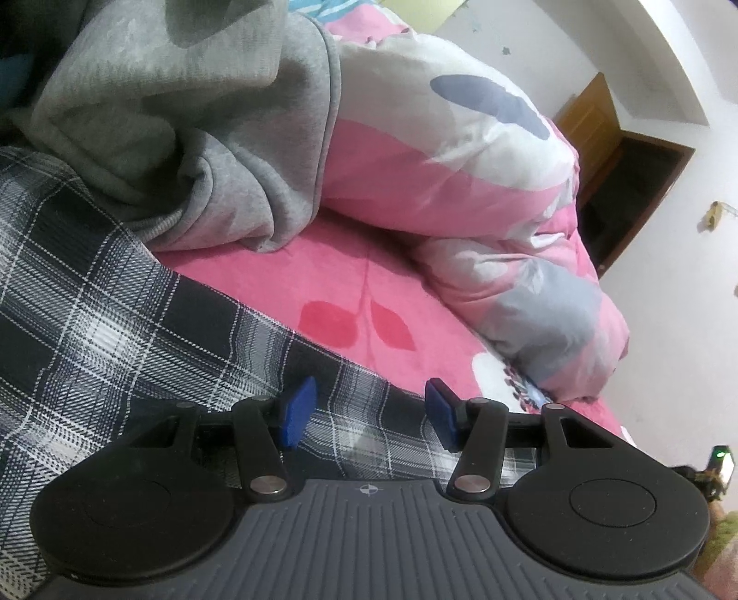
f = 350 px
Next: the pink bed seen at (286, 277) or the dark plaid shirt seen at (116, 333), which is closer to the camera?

dark plaid shirt

